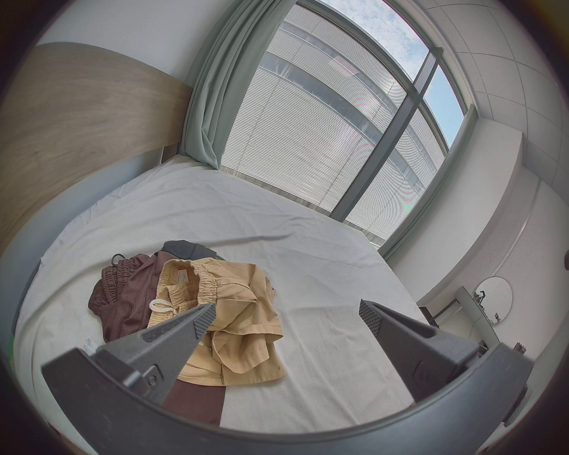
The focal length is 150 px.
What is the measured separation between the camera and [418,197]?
1.640m

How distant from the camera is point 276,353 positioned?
287mm

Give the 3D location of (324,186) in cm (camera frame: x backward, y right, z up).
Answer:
(-146.7, 40.4, 41.4)

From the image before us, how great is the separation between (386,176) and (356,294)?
4.487ft

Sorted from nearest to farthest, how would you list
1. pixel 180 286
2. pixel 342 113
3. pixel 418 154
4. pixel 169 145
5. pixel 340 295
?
1. pixel 180 286
2. pixel 340 295
3. pixel 169 145
4. pixel 342 113
5. pixel 418 154

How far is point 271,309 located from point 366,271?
82.6cm

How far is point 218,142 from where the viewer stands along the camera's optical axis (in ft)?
3.079

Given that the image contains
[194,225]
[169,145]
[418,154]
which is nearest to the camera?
[194,225]

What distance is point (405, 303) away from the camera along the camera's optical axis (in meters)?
0.828

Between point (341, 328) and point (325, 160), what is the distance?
1.302 metres

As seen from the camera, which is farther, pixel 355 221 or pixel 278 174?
pixel 355 221

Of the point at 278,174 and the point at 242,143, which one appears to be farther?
the point at 278,174

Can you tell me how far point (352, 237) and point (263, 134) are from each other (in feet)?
3.857

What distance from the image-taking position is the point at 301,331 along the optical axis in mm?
391

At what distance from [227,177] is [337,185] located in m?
1.061

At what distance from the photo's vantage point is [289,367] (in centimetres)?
29.0

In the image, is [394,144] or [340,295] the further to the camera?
[394,144]

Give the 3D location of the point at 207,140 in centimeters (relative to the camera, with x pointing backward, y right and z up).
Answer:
(-87.2, -50.7, 58.0)

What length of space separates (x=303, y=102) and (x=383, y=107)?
85.0 centimetres

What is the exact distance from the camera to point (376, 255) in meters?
1.315

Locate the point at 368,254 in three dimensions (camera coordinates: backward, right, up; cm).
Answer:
(-121.4, 72.4, -22.7)

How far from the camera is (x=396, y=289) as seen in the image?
3.046 ft

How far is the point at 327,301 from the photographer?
1.761ft
